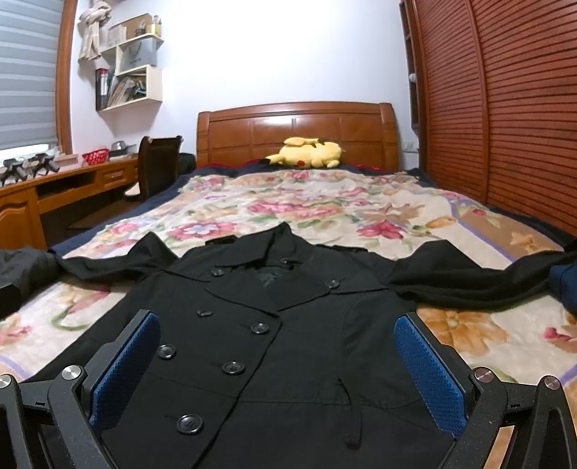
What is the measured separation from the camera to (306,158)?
1.695 metres

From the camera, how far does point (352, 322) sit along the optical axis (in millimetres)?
352

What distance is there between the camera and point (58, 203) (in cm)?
111.0

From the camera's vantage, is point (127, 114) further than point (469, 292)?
Yes

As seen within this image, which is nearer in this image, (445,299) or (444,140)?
(445,299)

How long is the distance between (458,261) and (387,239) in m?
0.271

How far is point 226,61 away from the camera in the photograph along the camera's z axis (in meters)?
1.846

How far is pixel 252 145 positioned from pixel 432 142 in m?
1.199

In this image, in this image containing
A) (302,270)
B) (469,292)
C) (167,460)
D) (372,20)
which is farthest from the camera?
(372,20)

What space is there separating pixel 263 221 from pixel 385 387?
715 mm

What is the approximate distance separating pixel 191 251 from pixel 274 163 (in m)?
1.234

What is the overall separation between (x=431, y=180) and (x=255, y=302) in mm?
1364

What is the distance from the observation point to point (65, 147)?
1492 mm

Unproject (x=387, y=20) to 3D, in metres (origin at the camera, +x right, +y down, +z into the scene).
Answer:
(0.778, -1.625, 1.632)

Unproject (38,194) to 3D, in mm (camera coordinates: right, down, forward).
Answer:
(-1231, -197, 992)

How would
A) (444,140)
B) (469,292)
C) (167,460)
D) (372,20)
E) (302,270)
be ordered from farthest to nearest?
(372,20) > (444,140) > (302,270) > (469,292) > (167,460)

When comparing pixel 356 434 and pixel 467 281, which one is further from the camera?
pixel 467 281

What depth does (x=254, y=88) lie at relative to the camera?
1.908 m

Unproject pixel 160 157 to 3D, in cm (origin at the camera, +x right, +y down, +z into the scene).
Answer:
(-70.9, -42.6, 143.3)

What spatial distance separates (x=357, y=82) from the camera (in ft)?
6.015

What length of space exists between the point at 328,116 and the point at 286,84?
40.0cm

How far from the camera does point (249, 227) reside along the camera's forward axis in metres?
0.818

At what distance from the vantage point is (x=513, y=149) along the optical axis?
2.341 ft
